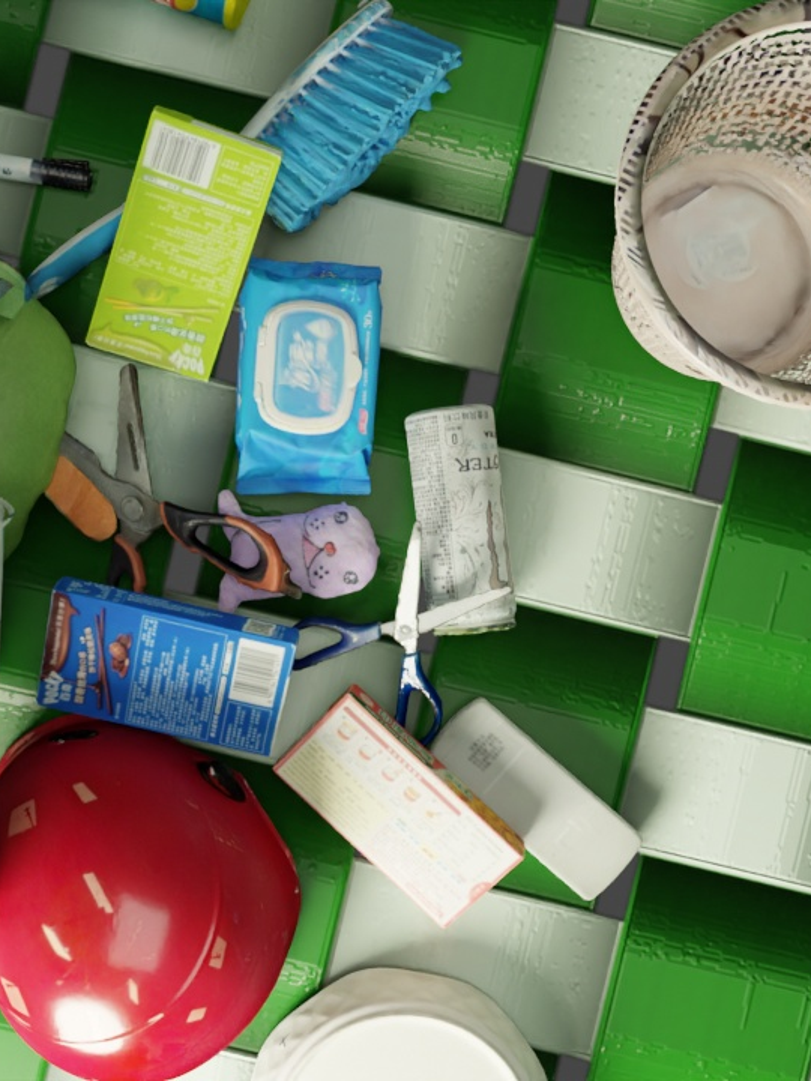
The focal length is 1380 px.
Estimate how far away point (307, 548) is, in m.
0.888
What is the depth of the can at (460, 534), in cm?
90.0
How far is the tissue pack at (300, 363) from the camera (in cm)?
90.0
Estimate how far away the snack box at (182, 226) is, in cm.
87.9
